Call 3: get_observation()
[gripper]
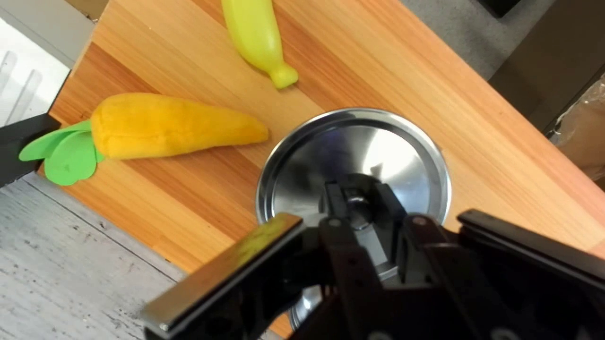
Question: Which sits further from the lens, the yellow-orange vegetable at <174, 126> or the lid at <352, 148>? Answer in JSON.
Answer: {"result": "yellow-orange vegetable"}

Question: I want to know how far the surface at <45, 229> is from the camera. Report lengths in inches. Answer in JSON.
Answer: {"result_in": 8.9}

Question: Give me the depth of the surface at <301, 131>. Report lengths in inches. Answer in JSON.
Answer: {"result_in": 6.7}

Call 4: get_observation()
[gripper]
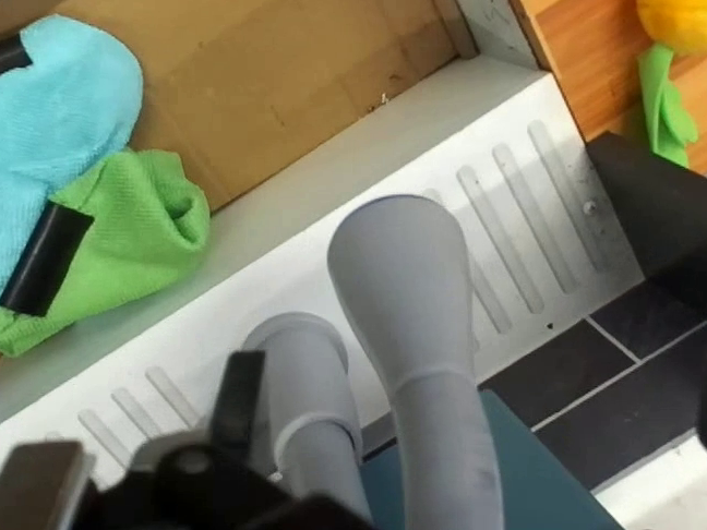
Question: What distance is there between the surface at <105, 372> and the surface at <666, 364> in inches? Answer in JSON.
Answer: {"result_in": 9.7}

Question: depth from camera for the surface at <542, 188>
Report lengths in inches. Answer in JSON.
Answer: {"result_in": 14.4}

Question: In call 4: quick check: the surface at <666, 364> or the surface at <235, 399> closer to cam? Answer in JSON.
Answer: {"result": "surface at <235, 399>"}

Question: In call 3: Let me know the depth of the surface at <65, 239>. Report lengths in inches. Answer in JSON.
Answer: {"result_in": 9.1}

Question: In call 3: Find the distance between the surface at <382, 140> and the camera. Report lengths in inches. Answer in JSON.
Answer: {"result_in": 6.8}

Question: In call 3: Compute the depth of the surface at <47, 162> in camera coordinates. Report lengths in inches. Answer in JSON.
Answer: {"result_in": 9.3}

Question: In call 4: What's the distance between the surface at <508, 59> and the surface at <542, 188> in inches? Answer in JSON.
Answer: {"result_in": 2.7}

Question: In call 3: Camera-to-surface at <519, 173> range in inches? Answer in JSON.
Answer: {"result_in": 9.4}

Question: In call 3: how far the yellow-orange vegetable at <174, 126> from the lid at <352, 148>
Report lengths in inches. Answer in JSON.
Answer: {"result_in": 4.3}

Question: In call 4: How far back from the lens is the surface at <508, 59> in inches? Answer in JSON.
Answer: {"result_in": 15.2}

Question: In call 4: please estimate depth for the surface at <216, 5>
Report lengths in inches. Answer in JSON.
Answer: {"result_in": 15.4}

